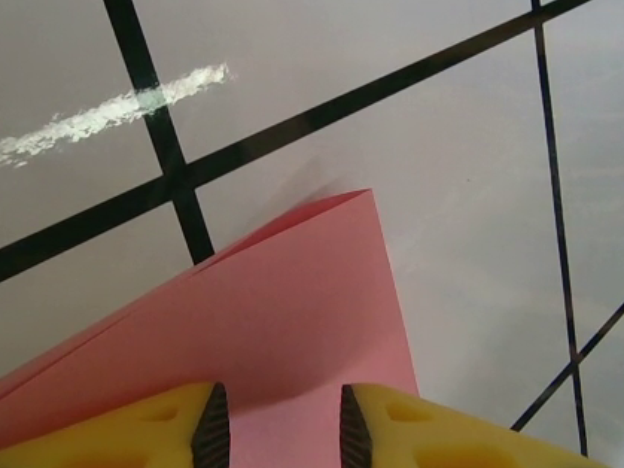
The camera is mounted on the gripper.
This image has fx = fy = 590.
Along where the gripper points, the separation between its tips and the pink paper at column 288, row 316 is 1.2 cm.
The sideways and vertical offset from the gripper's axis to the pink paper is 0.1 cm right and 0.9 cm up.
